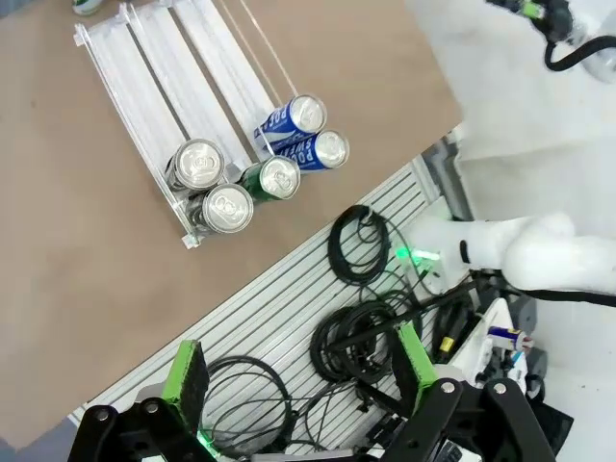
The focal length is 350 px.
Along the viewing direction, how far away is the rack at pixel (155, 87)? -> 44.7cm.
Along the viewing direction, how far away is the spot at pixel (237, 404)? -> 67.0cm.
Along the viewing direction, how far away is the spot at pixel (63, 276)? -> 40.1cm.
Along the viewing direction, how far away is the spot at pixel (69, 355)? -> 40.3cm.
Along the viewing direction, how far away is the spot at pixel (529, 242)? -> 56.4cm.
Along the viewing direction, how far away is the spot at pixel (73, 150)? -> 40.2cm.
